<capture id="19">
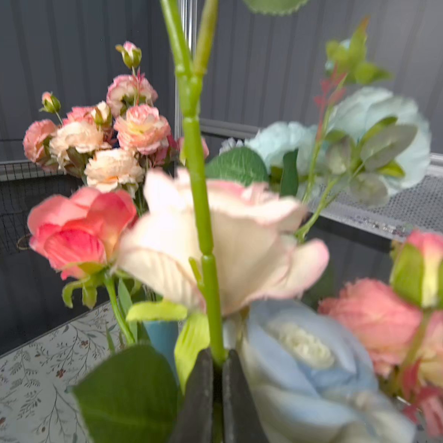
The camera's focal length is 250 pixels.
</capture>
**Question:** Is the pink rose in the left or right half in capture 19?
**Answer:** left

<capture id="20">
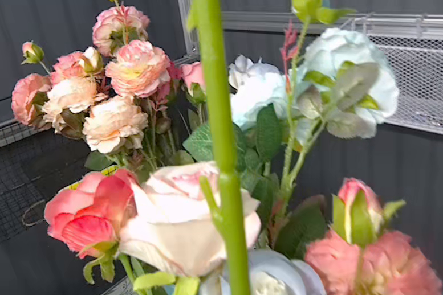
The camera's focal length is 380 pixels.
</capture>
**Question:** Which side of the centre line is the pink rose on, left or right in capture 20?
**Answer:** left

